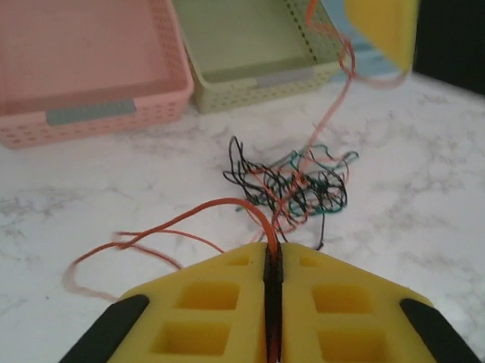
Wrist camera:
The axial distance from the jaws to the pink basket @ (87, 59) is thirty-seven centimetres.
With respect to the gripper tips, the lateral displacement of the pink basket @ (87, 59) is twenty-four centimetres left.
